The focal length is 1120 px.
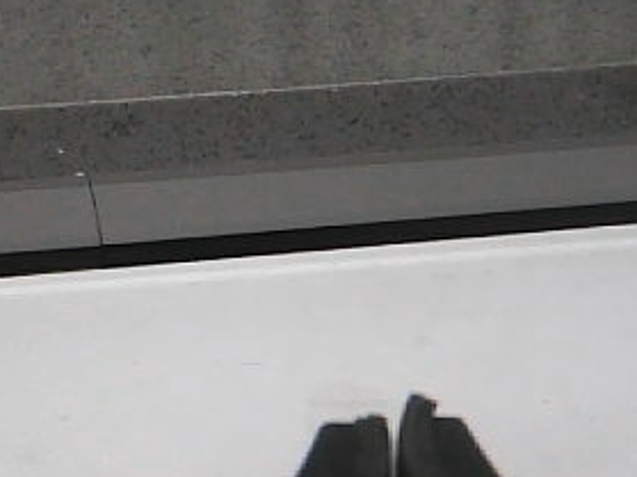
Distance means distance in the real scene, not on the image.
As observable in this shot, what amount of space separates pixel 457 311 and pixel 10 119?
23.3 centimetres

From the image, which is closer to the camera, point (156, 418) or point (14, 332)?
point (156, 418)

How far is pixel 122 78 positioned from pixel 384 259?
16.1cm

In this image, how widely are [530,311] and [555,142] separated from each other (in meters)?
0.094

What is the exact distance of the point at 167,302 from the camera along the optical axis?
56.2cm

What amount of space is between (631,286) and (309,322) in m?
0.160

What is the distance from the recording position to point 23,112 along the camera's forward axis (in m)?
0.543

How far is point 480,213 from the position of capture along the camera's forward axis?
592mm

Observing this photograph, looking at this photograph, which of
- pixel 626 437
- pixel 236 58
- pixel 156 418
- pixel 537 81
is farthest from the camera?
pixel 236 58

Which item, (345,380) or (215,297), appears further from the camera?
(215,297)

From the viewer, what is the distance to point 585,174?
1.910 ft

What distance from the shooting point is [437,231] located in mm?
597

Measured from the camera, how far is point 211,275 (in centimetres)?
58.1

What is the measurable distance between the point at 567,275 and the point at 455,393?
0.352 feet

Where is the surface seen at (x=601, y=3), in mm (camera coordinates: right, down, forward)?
(156, -130, 610)

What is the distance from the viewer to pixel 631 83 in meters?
0.544

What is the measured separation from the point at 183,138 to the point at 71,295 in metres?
0.100

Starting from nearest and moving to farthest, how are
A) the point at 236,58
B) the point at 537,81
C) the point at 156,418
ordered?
the point at 156,418 < the point at 537,81 < the point at 236,58

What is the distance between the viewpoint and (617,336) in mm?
513

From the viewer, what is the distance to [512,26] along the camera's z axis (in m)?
0.590

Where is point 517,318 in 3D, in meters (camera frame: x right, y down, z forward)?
(0.095, 0.038, 0.530)

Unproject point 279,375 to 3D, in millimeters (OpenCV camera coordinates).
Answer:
(-17, 62, 508)

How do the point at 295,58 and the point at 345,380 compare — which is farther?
the point at 295,58
